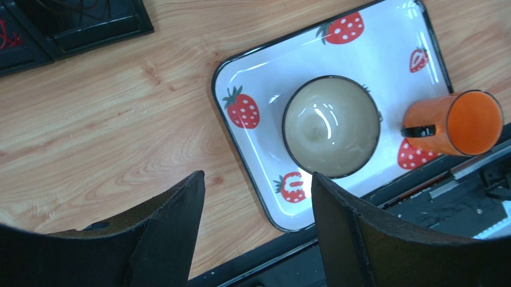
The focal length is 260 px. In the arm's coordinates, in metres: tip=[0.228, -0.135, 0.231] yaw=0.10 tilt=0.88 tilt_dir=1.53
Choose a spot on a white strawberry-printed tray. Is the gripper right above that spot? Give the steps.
White strawberry-printed tray: pixel (264, 77)
Going straight down, the gripper lands at: (233, 157)
Gap right in the image ~ 0.043 m
Gap up in the image ~ 0.114 m
Image right, in the arm's axes = (cos(yaw), sin(yaw)) = (cos(0.10), sin(0.10)) = (0.995, 0.100)
Image up, in the arm's axes = (-sin(yaw), cos(yaw)) = (-0.100, 0.995)
Move = gap right * image right + gap up * image up = 0.043 * (0.995, 0.100) + 0.114 * (-0.100, 0.995) = (0.031, 0.118) m
Goal = tip + move = (0.228, -0.135) + (0.031, 0.118) = (0.259, -0.017) m
Length of the move = sqrt(0.031**2 + 0.118**2) = 0.122 m
Lined up (within 0.02 m)? 0.122 >= 0.02, so no
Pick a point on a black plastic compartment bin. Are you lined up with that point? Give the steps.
Black plastic compartment bin: pixel (90, 24)
Going straight down, the gripper lands at: (233, 157)
Gap right in the image ~ -0.168 m
Gap up in the image ~ 0.157 m
Image right, in the arm's axes = (cos(yaw), sin(yaw)) = (cos(0.10), sin(0.10)) = (0.995, 0.100)
Image up, in the arm's axes = (-sin(yaw), cos(yaw)) = (-0.100, 0.995)
Move = gap right * image right + gap up * image up = -0.168 * (0.995, 0.100) + 0.157 * (-0.100, 0.995) = (-0.183, 0.139) m
Goal = tip + move = (0.228, -0.135) + (-0.183, 0.139) = (0.045, 0.004) m
Length of the move = sqrt((-0.183)**2 + 0.139**2) = 0.230 m
Lined up (within 0.02 m)? 0.230 >= 0.02, so no
